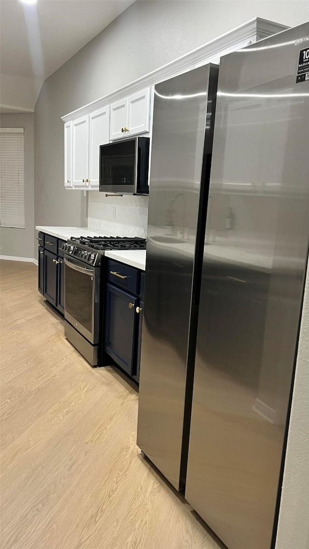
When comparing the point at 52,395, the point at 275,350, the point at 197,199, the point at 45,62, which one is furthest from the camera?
the point at 45,62

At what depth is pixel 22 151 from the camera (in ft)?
24.5

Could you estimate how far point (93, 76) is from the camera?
4.86 metres

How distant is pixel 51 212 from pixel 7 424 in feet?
15.5

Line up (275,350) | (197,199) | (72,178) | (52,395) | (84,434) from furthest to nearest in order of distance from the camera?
(72,178)
(52,395)
(84,434)
(197,199)
(275,350)

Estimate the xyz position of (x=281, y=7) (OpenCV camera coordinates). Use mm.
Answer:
(706, -1487, 2238)

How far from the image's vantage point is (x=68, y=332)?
12.1 feet

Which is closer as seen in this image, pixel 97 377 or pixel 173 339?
pixel 173 339

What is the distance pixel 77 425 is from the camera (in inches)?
93.4

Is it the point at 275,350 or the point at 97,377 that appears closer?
the point at 275,350

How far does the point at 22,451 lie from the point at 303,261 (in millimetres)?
1764

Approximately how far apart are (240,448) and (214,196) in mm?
898

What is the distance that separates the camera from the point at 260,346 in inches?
50.6

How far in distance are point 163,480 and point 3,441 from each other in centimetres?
90

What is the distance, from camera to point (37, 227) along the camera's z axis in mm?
4852

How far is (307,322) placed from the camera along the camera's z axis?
942 millimetres

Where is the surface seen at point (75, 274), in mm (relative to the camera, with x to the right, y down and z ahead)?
(-669, 2, 3383)

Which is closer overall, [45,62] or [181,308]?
[181,308]

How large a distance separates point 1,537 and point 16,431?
0.75m

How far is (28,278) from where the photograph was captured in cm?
633

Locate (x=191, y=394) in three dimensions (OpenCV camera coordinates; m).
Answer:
(0.16, 0.51, 1.70)

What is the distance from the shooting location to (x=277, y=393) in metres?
1.23

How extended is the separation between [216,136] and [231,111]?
0.10 metres
